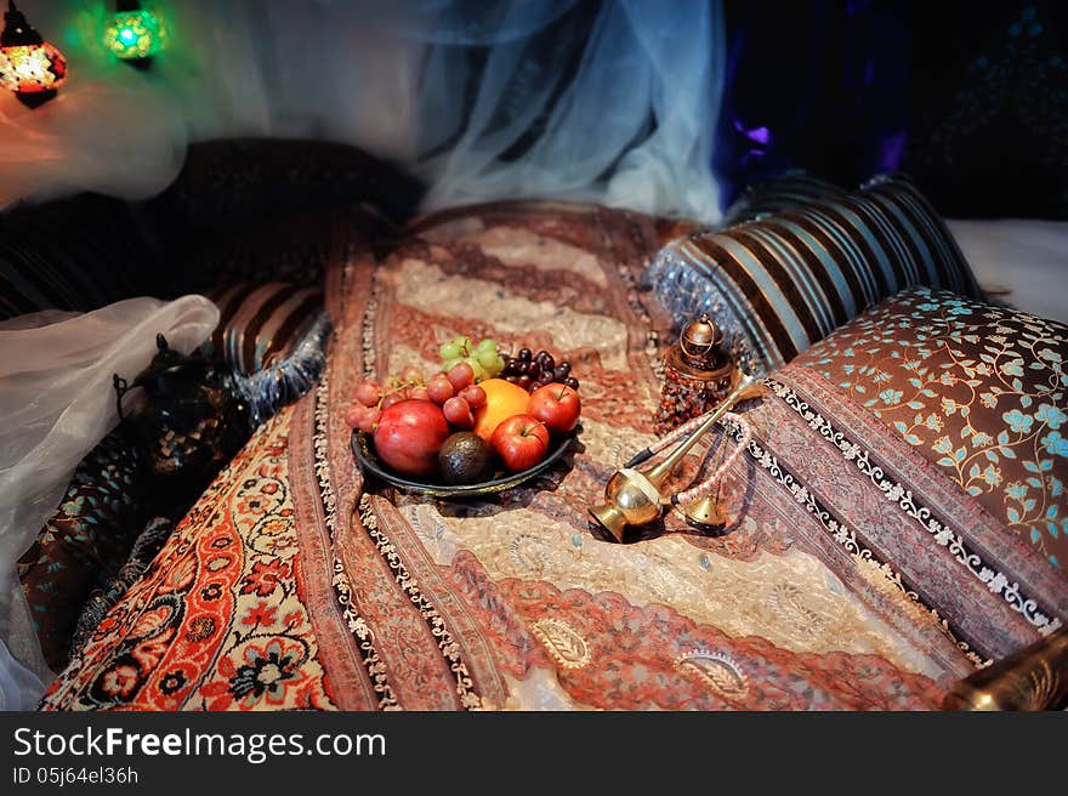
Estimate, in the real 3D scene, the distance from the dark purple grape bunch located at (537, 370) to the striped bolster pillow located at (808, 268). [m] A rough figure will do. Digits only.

0.4

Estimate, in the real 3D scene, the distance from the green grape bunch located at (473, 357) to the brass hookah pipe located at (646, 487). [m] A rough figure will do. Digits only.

0.3

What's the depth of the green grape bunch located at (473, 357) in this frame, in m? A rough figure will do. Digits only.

1.4

